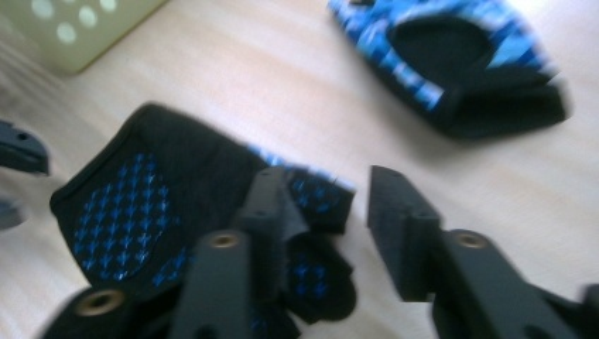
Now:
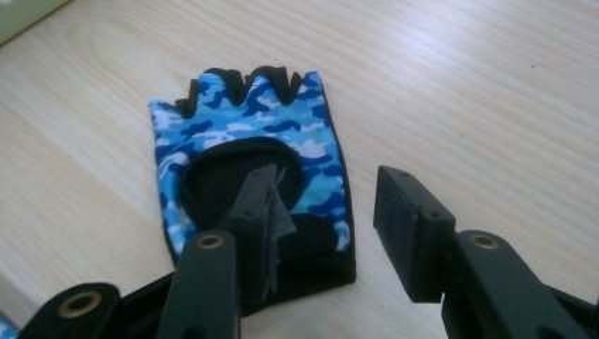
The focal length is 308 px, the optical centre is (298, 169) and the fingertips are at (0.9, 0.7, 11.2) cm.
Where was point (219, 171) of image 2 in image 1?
[416, 38]
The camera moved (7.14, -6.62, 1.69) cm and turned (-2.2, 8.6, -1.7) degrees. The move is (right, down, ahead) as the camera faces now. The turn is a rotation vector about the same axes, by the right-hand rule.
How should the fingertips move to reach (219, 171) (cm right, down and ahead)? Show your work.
In image 1: (416, 38)
Lens distortion: small
Without the rotation = (416, 38) rotated by (2.2, -8.6, 1.7) degrees = (371, 33)
Disparity in x = 371 - 219 = 152 px
Pixels from centre = 371 - 298 = 73 px
Depth = (focal length * move right - pixels from centre * move ahead) / disparity = (308 * 7.14 - 73 * 1.69) / 152 = (2199.12 - 123.37) / 152 = 2075.75 / 152 = 13.7 cm
Right of the camera = (x - centre x) * depth / focal length = (219 - 298) * 13.7 / 308 = -3.5 cm
Down from the camera = (y - centre y) * depth / focal length = (171 - 169) * 13.7 / 308 = 0.1 cm
Offset = (right, down, depth) - fingertips = (-3.5, 0.1, 13.7) - (0.9, 0.7, 11.2) = (-4.4, -0.6, 2.5) cm
Between the fingers? no
